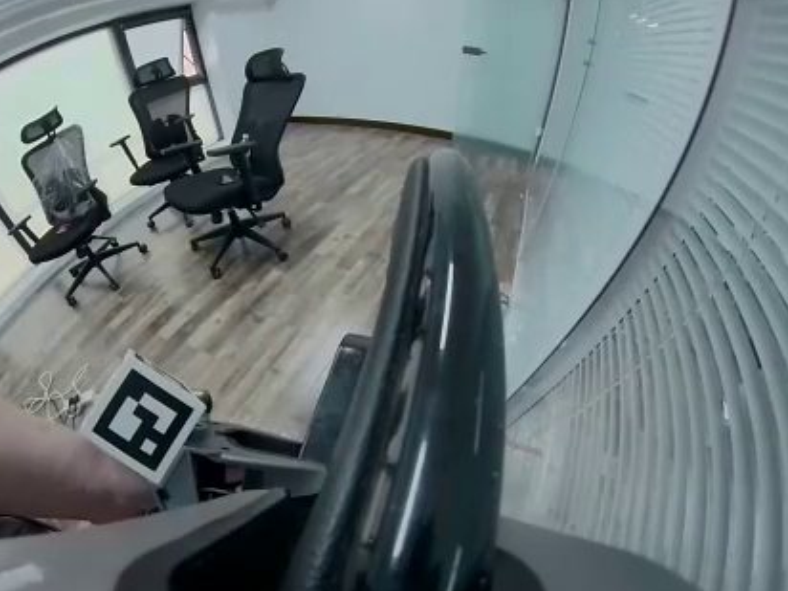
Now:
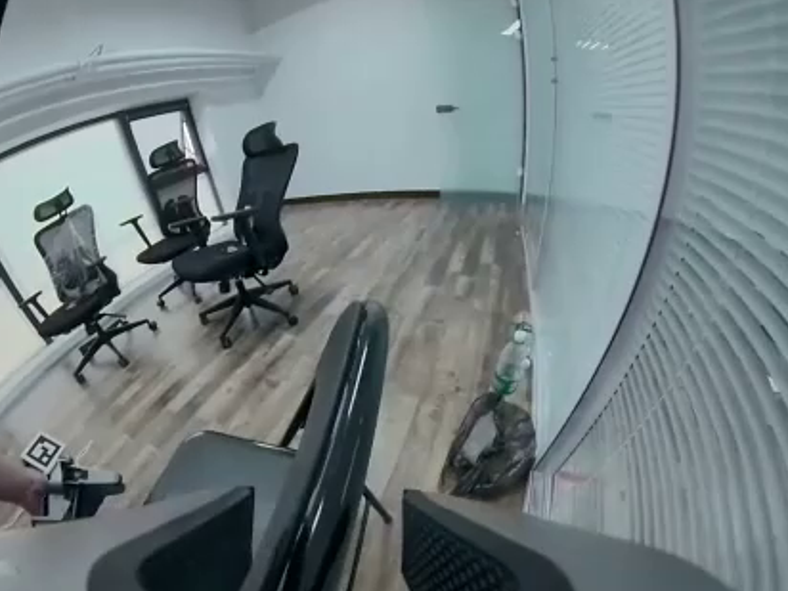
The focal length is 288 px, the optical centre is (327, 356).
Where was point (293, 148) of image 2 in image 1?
[300, 78]
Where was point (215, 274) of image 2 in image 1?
[208, 208]
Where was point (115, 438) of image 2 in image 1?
[109, 362]
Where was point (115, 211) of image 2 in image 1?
[105, 130]
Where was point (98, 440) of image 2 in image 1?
[93, 364]
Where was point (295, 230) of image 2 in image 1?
[294, 154]
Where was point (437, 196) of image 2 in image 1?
[448, 138]
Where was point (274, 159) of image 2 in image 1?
[278, 87]
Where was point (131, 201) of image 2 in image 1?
[121, 118]
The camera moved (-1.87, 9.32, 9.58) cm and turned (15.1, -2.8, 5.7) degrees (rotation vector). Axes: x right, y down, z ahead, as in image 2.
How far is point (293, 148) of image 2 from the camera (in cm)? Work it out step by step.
Same point in image 1: (300, 78)
Lens distortion: too large to triangulate
Depth ≈ 144.2 cm
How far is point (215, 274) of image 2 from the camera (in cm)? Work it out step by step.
Same point in image 1: (208, 208)
Lens distortion: too large to triangulate
Depth ≈ 136.0 cm
